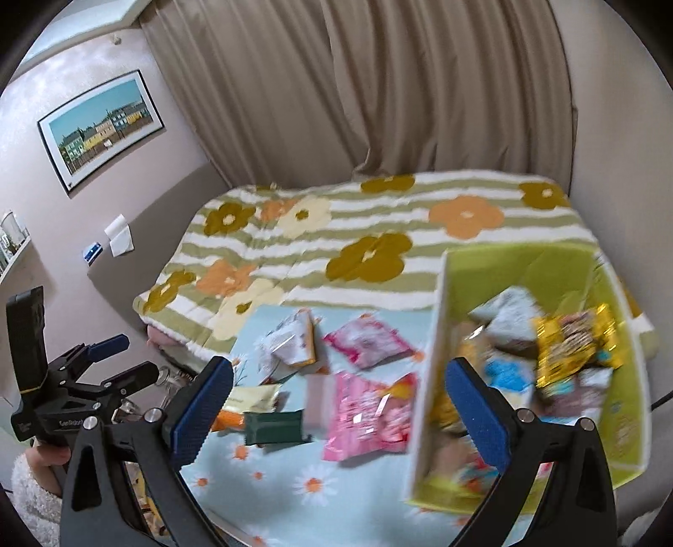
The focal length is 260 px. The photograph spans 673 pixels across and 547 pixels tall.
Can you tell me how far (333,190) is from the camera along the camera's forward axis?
1245 mm

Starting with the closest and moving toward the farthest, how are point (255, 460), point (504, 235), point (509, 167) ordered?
point (255, 460) → point (504, 235) → point (509, 167)

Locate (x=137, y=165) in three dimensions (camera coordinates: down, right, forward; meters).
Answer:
(-0.691, -1.142, 1.005)

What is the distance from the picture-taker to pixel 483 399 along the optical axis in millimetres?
75

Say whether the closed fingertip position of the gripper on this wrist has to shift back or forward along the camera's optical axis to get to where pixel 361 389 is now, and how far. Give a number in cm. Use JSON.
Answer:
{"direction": "forward", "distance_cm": 16.5}

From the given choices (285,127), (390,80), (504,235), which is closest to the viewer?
(504,235)

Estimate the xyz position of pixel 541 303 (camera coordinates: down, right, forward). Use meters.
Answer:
(0.025, 0.314, 0.309)

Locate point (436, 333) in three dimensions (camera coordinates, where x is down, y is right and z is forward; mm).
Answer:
(47, 100, 248)

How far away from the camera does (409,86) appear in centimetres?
91.1

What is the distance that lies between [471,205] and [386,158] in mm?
601

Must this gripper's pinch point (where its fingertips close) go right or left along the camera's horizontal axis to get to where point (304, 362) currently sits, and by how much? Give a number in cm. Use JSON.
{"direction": "left", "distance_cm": 5.0}

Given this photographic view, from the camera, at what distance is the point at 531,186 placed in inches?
32.81

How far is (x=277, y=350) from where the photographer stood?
1.209ft

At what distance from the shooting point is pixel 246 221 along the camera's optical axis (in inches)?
49.49

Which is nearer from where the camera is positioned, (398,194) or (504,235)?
(504,235)

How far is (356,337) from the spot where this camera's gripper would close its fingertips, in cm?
23.3

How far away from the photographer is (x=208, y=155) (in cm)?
142.4

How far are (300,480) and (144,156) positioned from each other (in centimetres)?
166.9

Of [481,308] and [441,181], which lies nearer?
[481,308]

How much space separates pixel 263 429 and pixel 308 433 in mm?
64

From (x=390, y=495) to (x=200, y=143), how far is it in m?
1.916

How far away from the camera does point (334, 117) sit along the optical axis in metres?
1.182

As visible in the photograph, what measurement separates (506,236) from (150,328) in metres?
1.414

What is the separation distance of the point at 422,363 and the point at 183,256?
122.8cm

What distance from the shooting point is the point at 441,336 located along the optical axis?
0.265m

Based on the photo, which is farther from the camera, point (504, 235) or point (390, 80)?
point (390, 80)

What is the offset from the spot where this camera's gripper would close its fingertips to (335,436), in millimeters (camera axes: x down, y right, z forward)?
(138, -5, 137)
